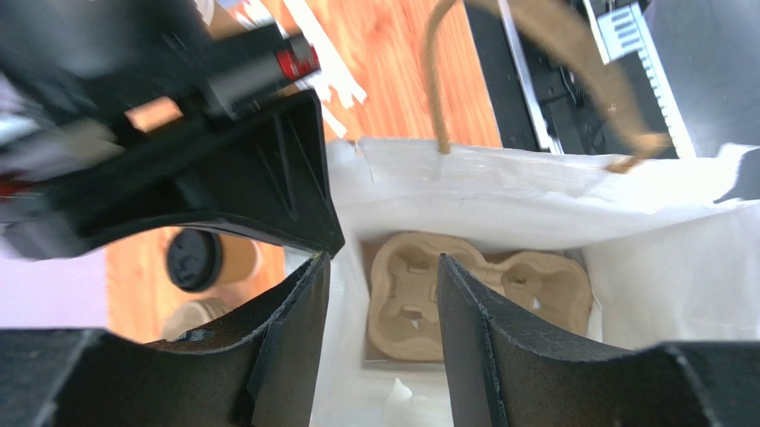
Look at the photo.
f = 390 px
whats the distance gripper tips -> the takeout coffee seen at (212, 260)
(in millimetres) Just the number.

377

